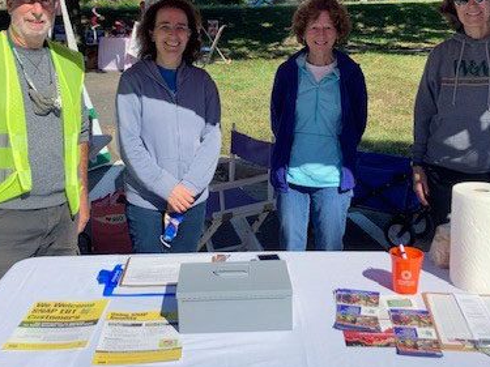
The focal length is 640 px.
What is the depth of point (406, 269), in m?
1.887
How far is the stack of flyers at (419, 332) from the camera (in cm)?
165.6
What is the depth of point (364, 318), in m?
1.739
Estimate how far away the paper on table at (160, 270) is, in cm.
207.8
